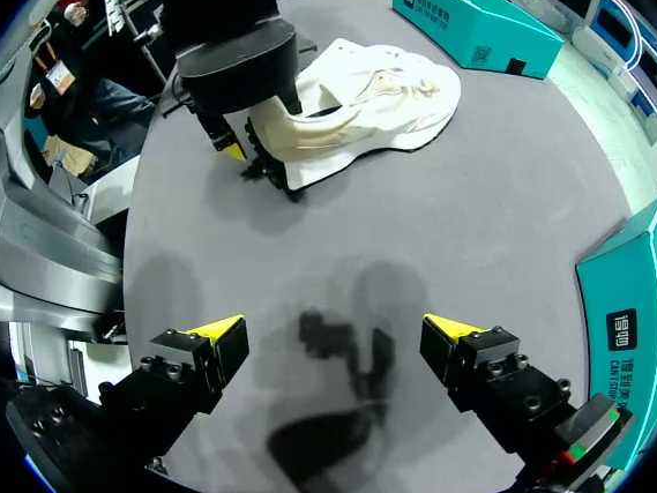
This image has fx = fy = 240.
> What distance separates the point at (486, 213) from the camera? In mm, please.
241 millimeters
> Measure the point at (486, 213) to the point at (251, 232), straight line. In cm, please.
27.1 centimeters
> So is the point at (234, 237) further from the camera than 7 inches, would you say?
Yes
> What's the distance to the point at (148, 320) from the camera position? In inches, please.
9.3 inches
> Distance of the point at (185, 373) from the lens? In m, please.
0.061 meters
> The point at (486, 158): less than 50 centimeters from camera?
Yes
